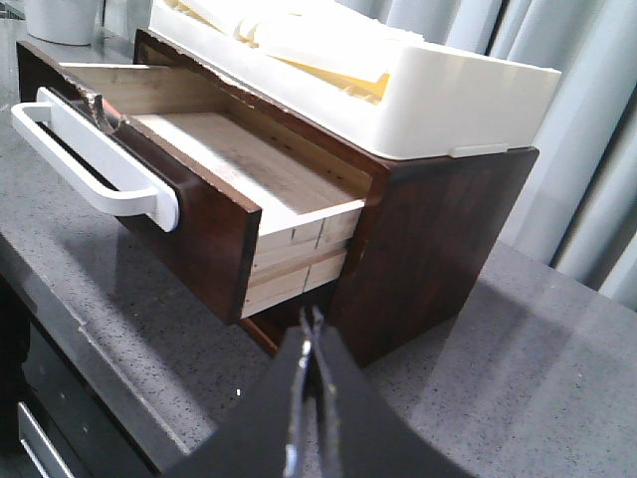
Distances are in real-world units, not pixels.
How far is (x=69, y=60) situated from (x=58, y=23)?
0.139 meters

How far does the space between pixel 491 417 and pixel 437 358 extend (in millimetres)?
76

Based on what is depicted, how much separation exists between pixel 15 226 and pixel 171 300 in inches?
7.51

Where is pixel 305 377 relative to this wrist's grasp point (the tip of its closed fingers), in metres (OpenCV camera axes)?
(-0.004, -0.004, -0.027)

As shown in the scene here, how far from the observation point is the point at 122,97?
48.8cm

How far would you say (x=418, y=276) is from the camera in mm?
432

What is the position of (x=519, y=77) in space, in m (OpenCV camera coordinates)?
(0.159, -0.122, 0.397)

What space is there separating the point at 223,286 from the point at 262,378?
0.208 metres

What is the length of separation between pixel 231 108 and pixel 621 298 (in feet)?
2.048

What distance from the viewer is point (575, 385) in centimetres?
52.0

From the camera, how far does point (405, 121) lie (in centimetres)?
32.0

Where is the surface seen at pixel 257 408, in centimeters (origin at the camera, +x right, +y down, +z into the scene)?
(-1.0, 2.9, 7.8)

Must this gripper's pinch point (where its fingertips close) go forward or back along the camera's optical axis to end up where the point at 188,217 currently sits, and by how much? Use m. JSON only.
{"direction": "forward", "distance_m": 0.183}

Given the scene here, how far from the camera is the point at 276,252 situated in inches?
11.57

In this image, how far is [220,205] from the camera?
0.901 feet

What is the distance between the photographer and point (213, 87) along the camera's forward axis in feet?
1.851

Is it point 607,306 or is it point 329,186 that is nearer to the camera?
point 329,186

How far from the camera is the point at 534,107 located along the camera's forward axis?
1.467 feet

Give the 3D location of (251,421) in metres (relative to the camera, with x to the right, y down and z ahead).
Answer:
(-0.011, 0.029, 0.075)

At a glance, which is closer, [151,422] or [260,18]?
[151,422]

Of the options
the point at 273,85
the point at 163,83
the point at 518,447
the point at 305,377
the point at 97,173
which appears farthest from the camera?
the point at 163,83

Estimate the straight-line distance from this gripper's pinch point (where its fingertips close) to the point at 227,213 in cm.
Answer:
16.9

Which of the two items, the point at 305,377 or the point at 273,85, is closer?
the point at 305,377

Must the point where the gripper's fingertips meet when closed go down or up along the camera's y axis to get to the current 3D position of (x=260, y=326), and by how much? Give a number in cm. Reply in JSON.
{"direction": "down", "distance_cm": 5.6}

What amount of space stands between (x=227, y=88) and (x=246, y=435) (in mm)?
386

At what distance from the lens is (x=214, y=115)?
57.6cm

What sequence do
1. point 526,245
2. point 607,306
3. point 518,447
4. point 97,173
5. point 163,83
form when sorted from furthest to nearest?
point 526,245, point 607,306, point 163,83, point 518,447, point 97,173
